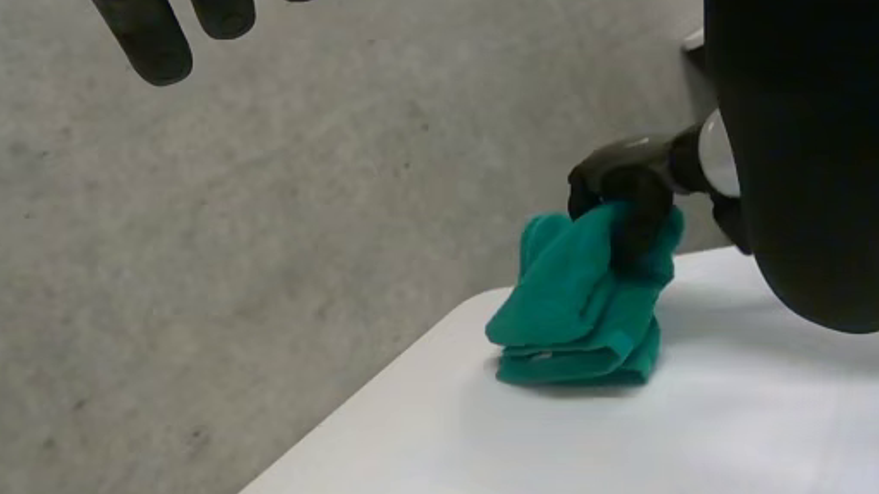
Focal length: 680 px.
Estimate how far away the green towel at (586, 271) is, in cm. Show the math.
Actual span ≈ 15.7 cm
Endpoints: (564, 383), (599, 207)
Apparent span = √((599 - 564)² + (383 - 207)²) = 179 px
Distance from the camera = focal length × actual span / apparent span = 680 × 15.7 / 179 = 59.6 cm
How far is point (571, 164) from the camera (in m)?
1.228
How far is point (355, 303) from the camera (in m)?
0.852
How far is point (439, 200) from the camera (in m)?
0.982
